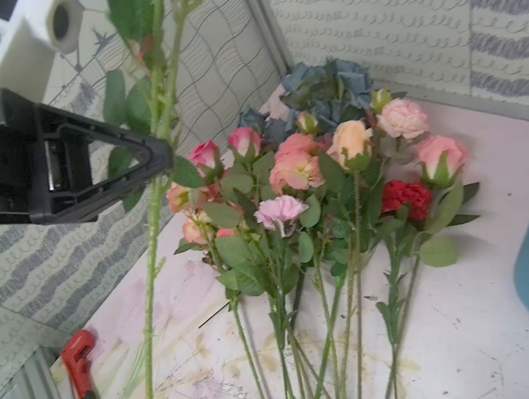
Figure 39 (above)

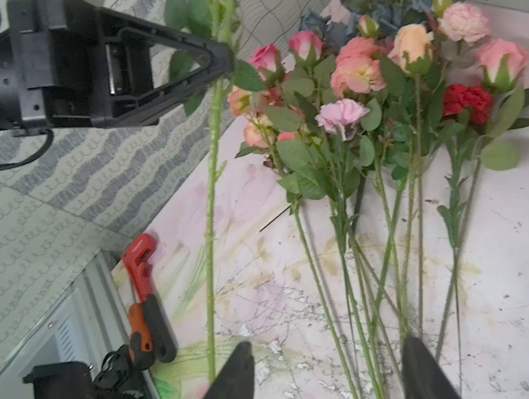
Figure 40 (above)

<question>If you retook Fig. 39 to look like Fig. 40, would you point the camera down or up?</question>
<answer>Down</answer>
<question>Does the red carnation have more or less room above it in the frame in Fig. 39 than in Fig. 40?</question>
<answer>More</answer>
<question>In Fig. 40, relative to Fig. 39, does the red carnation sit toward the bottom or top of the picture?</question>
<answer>Top</answer>
